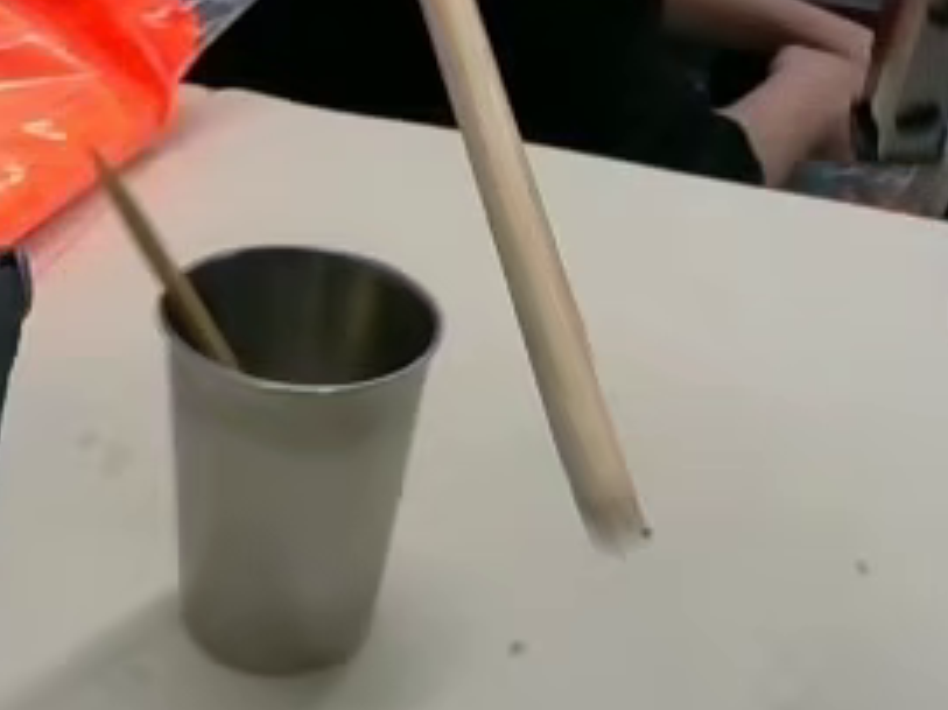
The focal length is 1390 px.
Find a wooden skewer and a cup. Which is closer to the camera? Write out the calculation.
Wooden skewer: at (547, 306), depth ≈ 12.4 cm
Cup: at (288, 435), depth ≈ 28.2 cm
Depths: 12.4 < 28.2
Answer: wooden skewer
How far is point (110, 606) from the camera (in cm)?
33.2
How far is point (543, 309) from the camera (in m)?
0.12
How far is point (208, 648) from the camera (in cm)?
32.0
